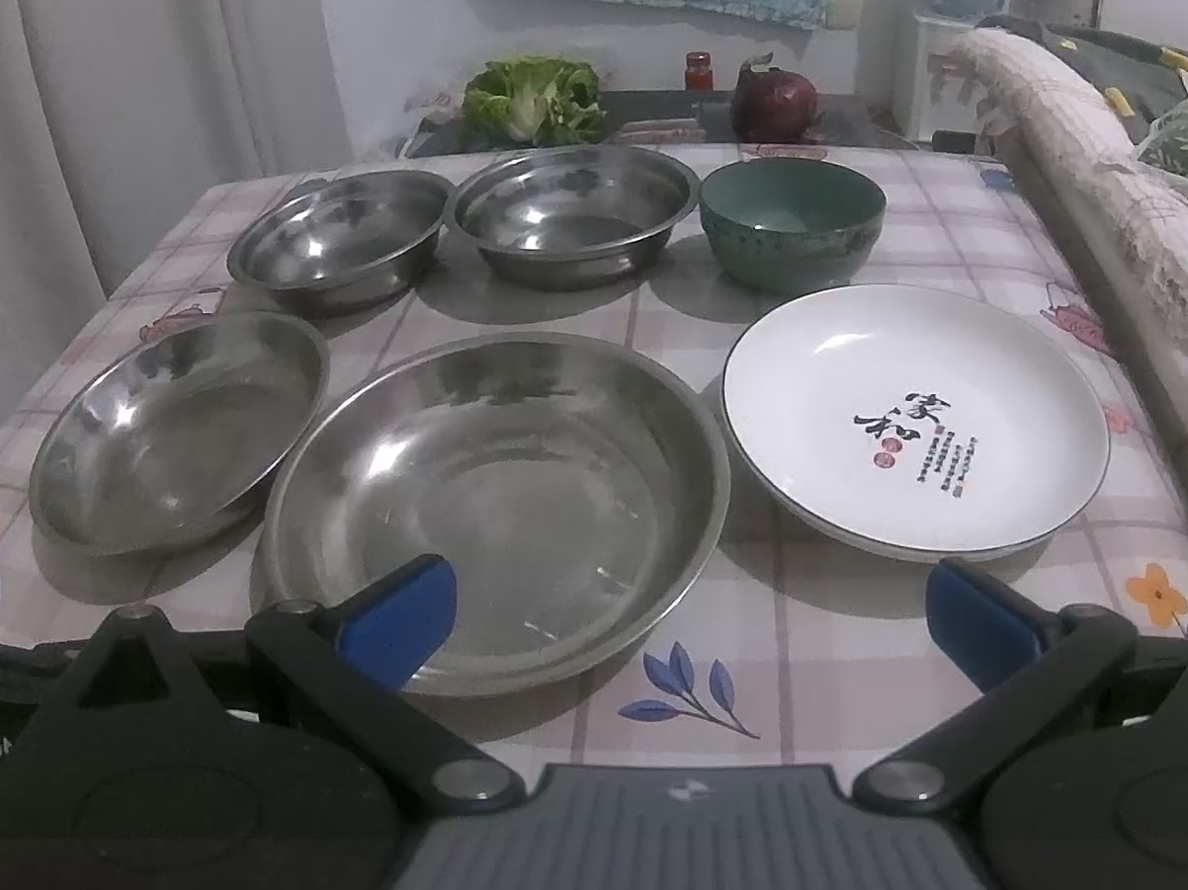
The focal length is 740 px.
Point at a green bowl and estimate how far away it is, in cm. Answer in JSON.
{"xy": [817, 240], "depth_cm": 40.1}
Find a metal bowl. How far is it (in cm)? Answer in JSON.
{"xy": [559, 467], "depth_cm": 34.1}
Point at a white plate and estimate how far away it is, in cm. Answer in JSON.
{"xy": [916, 423], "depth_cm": 35.0}
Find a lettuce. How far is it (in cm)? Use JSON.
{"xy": [532, 97], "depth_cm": 77.2}
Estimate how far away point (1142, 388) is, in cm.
40.9
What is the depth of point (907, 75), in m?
1.909
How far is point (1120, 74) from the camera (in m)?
0.708
